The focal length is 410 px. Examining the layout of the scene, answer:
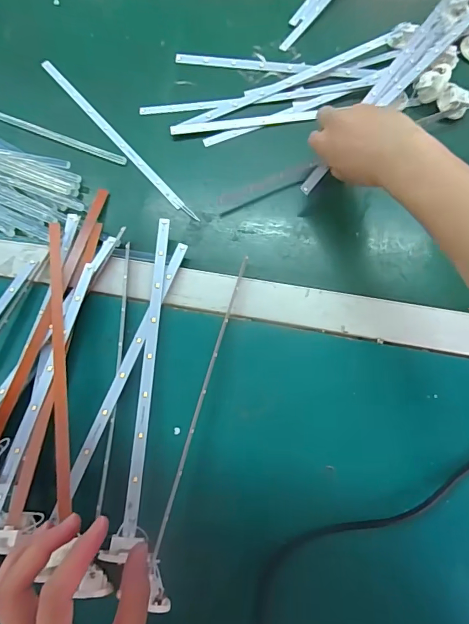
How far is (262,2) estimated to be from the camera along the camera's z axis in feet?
1.70

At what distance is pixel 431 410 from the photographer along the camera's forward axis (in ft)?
1.13

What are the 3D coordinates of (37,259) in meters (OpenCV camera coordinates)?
(-0.195, -0.052, 0.408)

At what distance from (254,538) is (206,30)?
559mm

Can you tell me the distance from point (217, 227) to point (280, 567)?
1.005 feet

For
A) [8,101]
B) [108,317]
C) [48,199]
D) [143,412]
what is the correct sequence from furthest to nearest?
[8,101], [48,199], [108,317], [143,412]

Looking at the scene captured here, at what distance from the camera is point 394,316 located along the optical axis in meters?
0.37

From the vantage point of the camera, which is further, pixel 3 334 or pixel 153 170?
pixel 153 170

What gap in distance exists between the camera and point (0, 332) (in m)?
0.38

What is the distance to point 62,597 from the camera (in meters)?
0.21

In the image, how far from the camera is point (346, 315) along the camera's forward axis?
1.236ft

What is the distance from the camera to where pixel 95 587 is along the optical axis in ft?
0.96

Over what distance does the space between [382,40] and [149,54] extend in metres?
0.27

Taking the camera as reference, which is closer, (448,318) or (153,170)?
(448,318)

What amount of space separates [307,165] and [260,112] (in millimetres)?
91

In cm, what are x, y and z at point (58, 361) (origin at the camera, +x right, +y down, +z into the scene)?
(-14.8, 4.2, 34.8)

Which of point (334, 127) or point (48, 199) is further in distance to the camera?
point (48, 199)

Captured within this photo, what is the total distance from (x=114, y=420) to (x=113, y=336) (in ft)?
0.26

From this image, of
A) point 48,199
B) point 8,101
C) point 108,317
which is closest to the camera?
point 108,317

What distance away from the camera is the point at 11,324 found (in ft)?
1.26

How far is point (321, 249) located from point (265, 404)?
16.4cm

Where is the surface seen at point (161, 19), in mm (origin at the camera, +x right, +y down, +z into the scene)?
(-92, -368, 517)

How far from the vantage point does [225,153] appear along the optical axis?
0.45 meters
